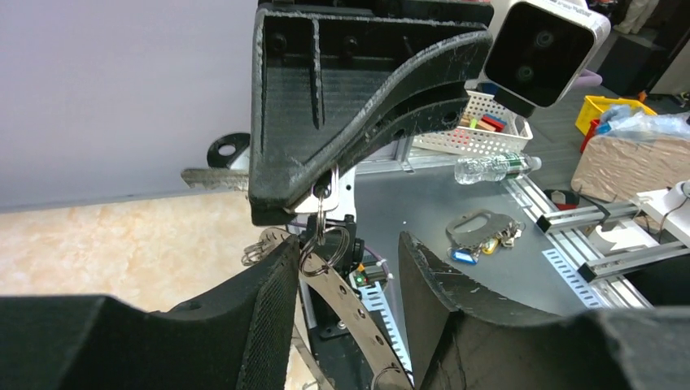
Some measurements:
- closer to camera (the spot at (411, 37) vs the spot at (47, 232)): the spot at (411, 37)
- distance from camera to the spot at (264, 102): 12.7 cm
- the spot at (519, 266) depth (from camera): 64.4 cm
- the spot at (150, 270) camera depth: 55.8 cm
- lens-to-spot at (431, 366) distance: 8.8 cm
